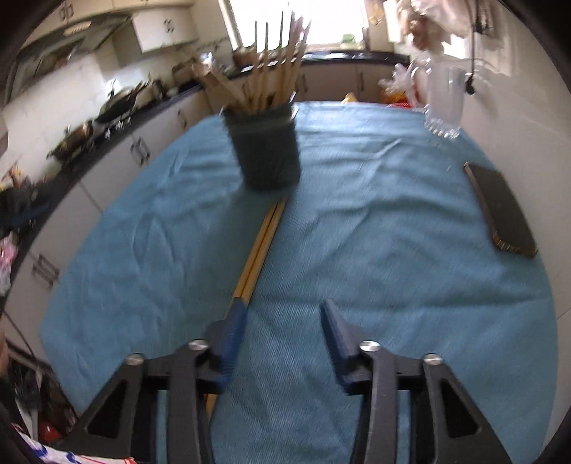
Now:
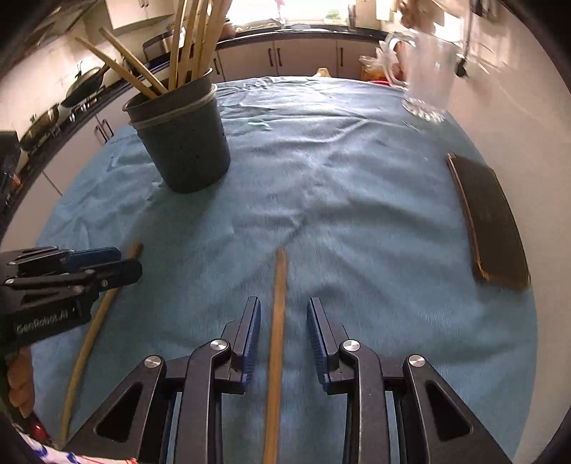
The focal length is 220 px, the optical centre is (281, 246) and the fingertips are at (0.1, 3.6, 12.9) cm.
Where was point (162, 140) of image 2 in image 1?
[252, 148]
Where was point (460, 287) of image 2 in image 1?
[484, 254]
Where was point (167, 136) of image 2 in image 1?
[257, 146]
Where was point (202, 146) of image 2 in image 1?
[285, 156]
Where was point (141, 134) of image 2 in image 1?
[235, 143]
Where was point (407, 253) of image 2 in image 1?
[443, 233]
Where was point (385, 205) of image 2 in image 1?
[425, 200]
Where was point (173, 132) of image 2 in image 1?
[261, 144]
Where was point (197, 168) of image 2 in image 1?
[279, 172]
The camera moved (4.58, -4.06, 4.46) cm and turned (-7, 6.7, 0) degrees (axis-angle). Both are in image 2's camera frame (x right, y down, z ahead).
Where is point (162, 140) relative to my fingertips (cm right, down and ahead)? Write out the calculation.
Match in image 1: (252, 148)
Lens distortion: too large to triangulate
Estimated depth ≈ 14.0 cm
Right of the camera ≈ -9.4 cm
Down from the camera ≈ -8.4 cm
Offset = (right, down, depth) - fingertips = (-9.4, -8.4, 14.0) - (0.1, 3.6, 12.9) = (-9.5, -12.0, 1.1) cm
Between the fingers? no
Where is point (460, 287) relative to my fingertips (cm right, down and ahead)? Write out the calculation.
Match in image 1: (484, 254)
Lens distortion: too large to triangulate
Estimated depth ≈ 12.0 cm
Right of the camera ≈ 13.2 cm
Down from the camera ≈ 3.0 cm
Offset = (right, down, depth) - fingertips = (13.2, 3.0, 12.0) - (0.1, 3.6, 12.9) = (13.1, -0.6, -0.9) cm
Between the fingers? no
